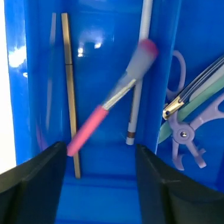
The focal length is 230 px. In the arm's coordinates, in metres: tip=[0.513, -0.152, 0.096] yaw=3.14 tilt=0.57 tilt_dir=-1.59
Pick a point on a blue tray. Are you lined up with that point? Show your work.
Blue tray: at (19, 66)
Spot straight below the gripper: (101, 123)
Gap right in the image ≈ -0.042 m
Gap up in the image ≈ 0.052 m
Image right, in the arm's axes = (cos(yaw), sin(yaw)) = (cos(3.14), sin(3.14)) = (-1.000, 0.002)
Image up, in the arm's axes = (-sin(yaw), cos(yaw)) = (-0.002, -1.000)
Move = gap right * image right + gap up * image up = -0.042 * (-1.000, 0.002) + 0.052 * (-0.002, -1.000) = (0.042, -0.052) m
Target = tip + move = (0.513, -0.152) + (0.042, -0.052) = (0.555, -0.204) m
Distance to move = sqrt(0.042^2 + (-0.052)^2) = 0.067 m
Lined up (within 0.02 m)? 0.067 >= 0.02, so no
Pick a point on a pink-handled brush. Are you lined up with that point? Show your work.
Pink-handled brush: at (109, 99)
Spot straight below the gripper: (101, 123)
Gap right in the image ≈ 0.006 m
Gap up in the image ≈ 0.021 m
Image right, in the arm's axes = (cos(yaw), sin(yaw)) = (cos(3.14), sin(3.14)) = (-1.000, 0.002)
Image up, in the arm's axes = (-sin(yaw), cos(yaw)) = (-0.002, -1.000)
Move = gap right * image right + gap up * image up = 0.006 * (-1.000, 0.002) + 0.021 * (-0.002, -1.000) = (-0.006, -0.021) m
Target = tip + move = (0.513, -0.152) + (-0.006, -0.021) = (0.507, -0.173) m
Distance to move = sqrt((-0.006)^2 + (-0.021)^2) = 0.022 m
Lined up (within 0.02 m)? 0.022 >= 0.02, so no
